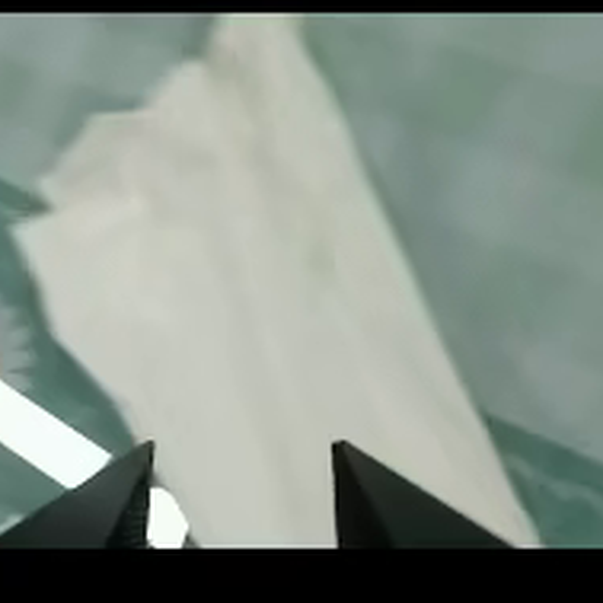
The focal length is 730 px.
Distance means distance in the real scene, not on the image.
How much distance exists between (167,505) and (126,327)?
0.393 feet

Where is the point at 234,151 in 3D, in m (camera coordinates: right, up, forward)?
(-0.038, 0.085, 0.415)

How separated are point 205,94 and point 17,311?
0.22 m

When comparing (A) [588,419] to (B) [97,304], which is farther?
(B) [97,304]

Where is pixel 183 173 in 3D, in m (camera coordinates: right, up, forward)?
(-0.071, 0.077, 0.437)

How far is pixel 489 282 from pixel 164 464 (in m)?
0.24

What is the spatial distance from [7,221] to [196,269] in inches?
6.84

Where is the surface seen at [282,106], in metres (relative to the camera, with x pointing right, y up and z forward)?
(-0.011, 0.106, 0.400)

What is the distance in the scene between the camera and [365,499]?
0.534ft

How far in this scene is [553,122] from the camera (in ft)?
1.13

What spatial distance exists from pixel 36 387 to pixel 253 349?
7.50 inches

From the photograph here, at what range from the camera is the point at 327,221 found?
39.3 cm

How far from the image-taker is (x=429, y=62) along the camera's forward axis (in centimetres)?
36.7

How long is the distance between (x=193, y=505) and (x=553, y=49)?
0.32m

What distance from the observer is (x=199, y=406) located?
448 mm

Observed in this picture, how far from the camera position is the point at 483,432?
37.2 centimetres

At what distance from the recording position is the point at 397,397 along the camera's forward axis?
38.8 centimetres

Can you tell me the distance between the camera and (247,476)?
43.5 centimetres

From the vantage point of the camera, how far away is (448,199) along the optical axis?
0.37 m
